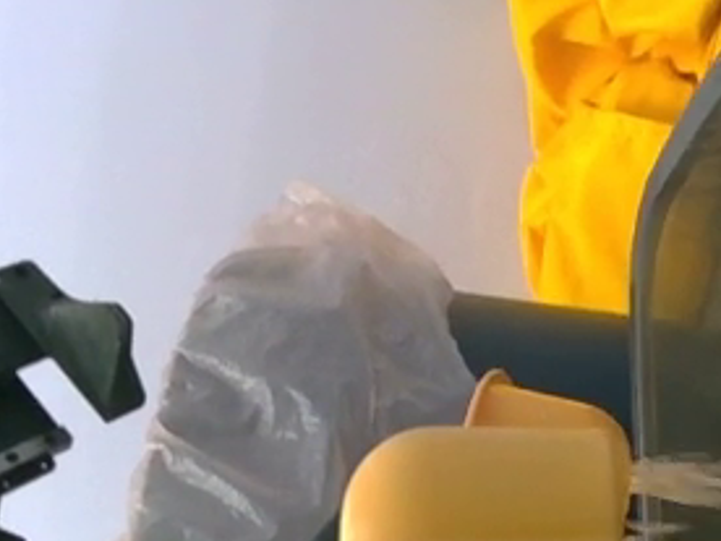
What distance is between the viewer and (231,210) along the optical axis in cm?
101.0

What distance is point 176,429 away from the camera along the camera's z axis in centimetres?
38.8

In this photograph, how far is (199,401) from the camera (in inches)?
15.46

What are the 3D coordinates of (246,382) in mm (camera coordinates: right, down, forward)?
(-38, 39, 391)

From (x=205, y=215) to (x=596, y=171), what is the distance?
1.299 feet

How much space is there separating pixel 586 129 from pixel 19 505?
1.934 ft

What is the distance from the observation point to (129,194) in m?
1.013

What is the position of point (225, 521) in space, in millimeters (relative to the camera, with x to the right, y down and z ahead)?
(-42, 81, 366)

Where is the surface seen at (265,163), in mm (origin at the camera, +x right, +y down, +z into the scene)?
(-79, -91, 1010)

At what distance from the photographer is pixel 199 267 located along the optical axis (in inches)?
39.74

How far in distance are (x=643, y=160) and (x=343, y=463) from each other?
410mm

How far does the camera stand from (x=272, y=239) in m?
0.512

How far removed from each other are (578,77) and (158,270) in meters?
0.397

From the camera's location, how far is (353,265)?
443mm

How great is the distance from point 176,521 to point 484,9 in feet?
2.393

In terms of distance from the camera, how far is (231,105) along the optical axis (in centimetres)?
101.2

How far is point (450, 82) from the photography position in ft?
3.304
